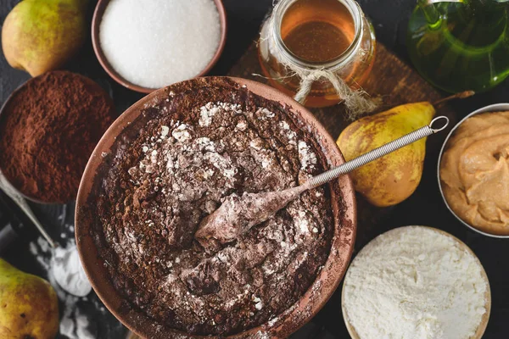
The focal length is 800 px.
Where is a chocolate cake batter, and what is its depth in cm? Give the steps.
Pixel: (190, 191)
Opposite edges: (207, 333), (215, 84)
Apparent span = sqrt((215 - 207)^2 + (333 - 84)^2) = 249 px
Physical span: about 18.8 cm
Distance from the camera = focal length * physical span / apparent span = 800 * 18.8 / 249 = 60.4 cm
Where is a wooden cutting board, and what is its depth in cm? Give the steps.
Pixel: (376, 85)
Opposite edges: (250, 46), (439, 147)
Apparent span = sqrt((439 - 250)^2 + (147 - 46)^2) = 214 px
Physical span: about 19.1 cm
Distance from the camera = focal length * physical span / apparent span = 800 * 19.1 / 214 = 71.4 cm
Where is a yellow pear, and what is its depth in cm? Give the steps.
Pixel: (394, 164)
Opposite edges: (372, 203), (402, 105)
Apparent span = sqrt((402 - 372)^2 + (203 - 105)^2) = 102 px
Physical span: about 8.5 cm
Distance from the camera = focal length * physical span / apparent span = 800 * 8.5 / 102 = 66.7 cm
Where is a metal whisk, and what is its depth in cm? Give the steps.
Pixel: (377, 153)
Opposite edges: (305, 186), (448, 119)
Apparent span = sqrt((448 - 305)^2 + (186 - 119)^2) = 158 px
Physical span: about 11.4 cm
Distance from the camera = focal length * physical span / apparent span = 800 * 11.4 / 158 = 57.7 cm
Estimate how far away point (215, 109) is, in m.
0.61
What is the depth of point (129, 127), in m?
0.61
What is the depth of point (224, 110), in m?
0.61
